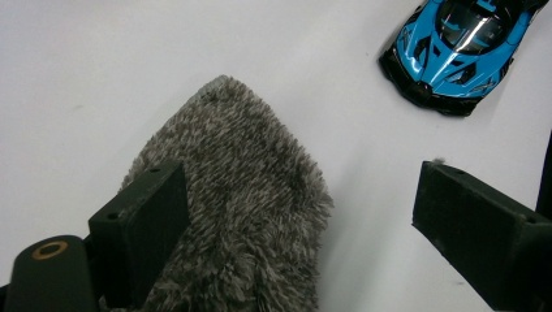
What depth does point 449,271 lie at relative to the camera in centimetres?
14.5

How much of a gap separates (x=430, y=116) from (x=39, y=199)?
22.9cm

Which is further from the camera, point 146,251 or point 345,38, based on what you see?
point 345,38

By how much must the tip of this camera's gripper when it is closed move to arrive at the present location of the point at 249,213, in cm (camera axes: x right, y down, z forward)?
(-2.2, 2.0, 2.3)

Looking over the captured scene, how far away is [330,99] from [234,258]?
0.391 feet

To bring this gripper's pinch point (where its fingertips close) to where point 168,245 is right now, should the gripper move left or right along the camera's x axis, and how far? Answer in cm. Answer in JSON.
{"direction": "left", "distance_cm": 4.0}

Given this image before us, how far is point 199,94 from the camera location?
0.152 meters

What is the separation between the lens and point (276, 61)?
0.617 ft

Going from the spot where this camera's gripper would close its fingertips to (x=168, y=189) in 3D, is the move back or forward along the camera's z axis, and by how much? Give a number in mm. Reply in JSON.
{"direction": "back", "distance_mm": 33}

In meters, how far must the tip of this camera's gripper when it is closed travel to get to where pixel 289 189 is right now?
0.034

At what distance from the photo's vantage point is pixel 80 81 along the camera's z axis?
173 millimetres

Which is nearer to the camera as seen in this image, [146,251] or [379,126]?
[146,251]

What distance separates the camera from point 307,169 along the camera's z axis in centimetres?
14.1

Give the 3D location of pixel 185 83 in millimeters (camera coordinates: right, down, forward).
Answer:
(-57, -45, 177)

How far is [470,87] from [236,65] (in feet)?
0.474

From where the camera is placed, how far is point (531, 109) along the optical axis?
18.7cm

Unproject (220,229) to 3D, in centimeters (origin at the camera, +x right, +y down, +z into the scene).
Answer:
(-2.6, 3.4, 13.0)

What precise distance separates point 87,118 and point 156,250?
12.8 cm

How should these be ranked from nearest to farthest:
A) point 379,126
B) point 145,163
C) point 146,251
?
point 146,251
point 145,163
point 379,126

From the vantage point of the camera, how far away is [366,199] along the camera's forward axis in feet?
0.514

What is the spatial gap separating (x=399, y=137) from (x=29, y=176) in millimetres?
209

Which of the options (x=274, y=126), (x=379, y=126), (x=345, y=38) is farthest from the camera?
(x=345, y=38)

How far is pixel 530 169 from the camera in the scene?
170 millimetres

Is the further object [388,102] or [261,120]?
[388,102]

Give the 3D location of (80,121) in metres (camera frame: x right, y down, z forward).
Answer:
(-0.114, -0.020, 0.163)

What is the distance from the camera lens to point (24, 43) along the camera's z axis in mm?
180
